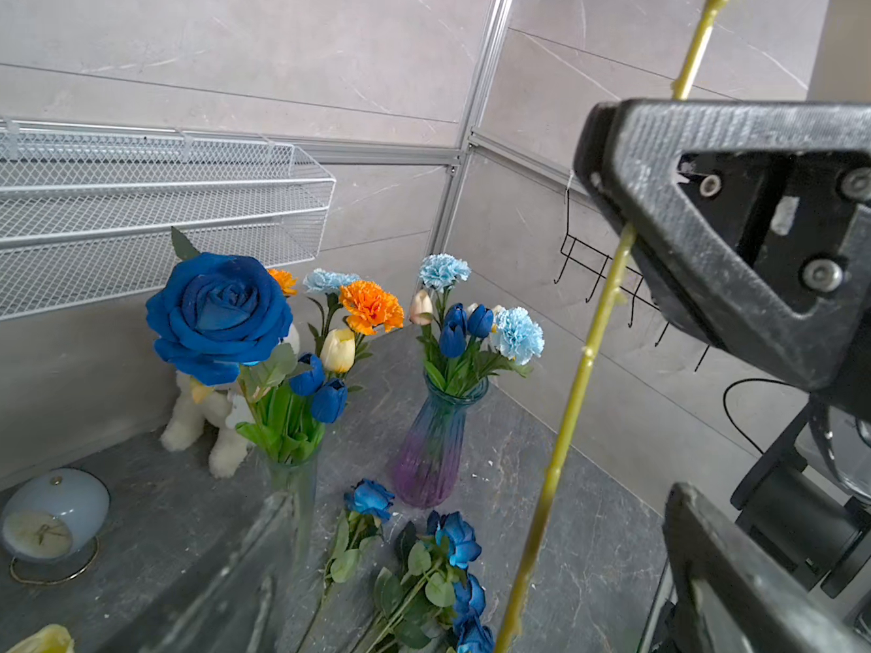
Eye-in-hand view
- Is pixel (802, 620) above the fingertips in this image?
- no
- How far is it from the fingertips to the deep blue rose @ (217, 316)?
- approx. 20.3 cm
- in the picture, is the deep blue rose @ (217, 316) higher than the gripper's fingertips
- yes
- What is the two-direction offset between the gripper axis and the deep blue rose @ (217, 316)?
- left: 14.2 cm and down: 4.1 cm
